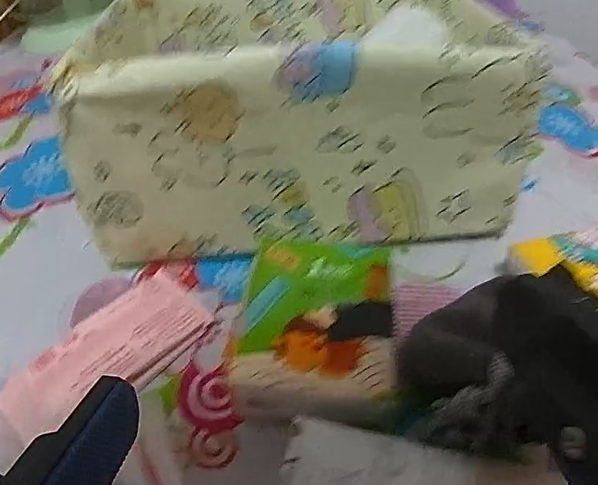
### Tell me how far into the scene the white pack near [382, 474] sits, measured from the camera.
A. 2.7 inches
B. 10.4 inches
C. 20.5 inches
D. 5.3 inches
D. 5.3 inches

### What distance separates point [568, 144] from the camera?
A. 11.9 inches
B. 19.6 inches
A. 11.9 inches

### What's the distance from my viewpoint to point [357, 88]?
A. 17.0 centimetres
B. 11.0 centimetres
A. 17.0 centimetres

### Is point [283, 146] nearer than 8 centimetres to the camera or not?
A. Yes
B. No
B. No

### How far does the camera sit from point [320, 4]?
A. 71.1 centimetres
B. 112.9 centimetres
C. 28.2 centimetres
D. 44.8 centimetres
C. 28.2 centimetres

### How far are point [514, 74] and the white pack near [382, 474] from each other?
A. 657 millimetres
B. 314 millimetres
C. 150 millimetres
C. 150 millimetres

